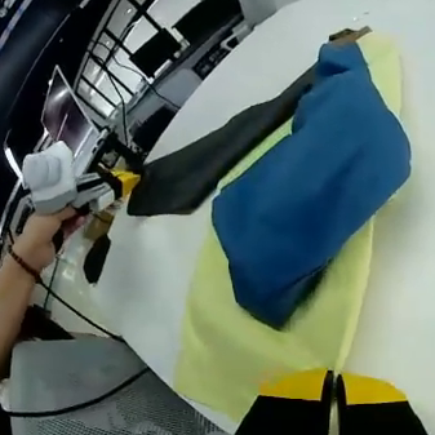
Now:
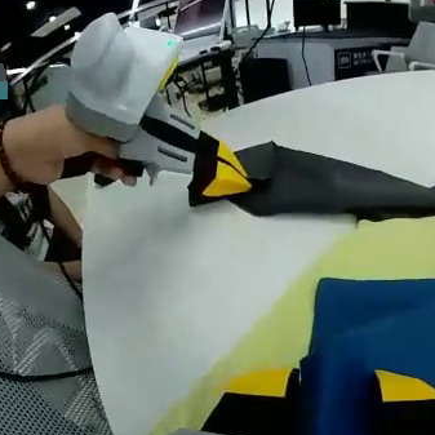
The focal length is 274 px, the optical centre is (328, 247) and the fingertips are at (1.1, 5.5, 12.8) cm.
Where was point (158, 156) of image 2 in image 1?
[93, 194]
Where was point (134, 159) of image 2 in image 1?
[84, 203]
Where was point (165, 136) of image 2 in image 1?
[90, 185]
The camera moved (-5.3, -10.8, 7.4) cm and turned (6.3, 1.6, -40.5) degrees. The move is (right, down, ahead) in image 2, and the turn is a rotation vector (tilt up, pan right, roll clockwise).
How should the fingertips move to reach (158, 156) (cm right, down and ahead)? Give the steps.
Same point in image 1: (93, 194)
Lens distortion: too large to triangulate
Estimated depth ~ 16.6 cm
Right of the camera ~ -12.7 cm
Down from the camera ~ -6.7 cm
From the fingertips = (right, down, depth) - fingertips = (-12.7, -6.7, 16.6) - (1.1, 5.5, 12.8) = (-13.8, -12.2, 3.8) cm
Would closing now pinch that exact spot? no
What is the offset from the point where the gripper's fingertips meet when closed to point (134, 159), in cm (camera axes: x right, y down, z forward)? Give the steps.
Same point in image 1: (84, 203)
Lens distortion: too large to triangulate
Estimated depth ~ 15.3 cm
Right of the camera ~ -14.0 cm
Down from the camera ~ -6.3 cm
From the fingertips = (right, down, depth) - fingertips = (-14.0, -6.3, 15.3) - (1.1, 5.5, 12.8) = (-15.1, -11.8, 2.5) cm
Would closing now pinch that exact spot? no
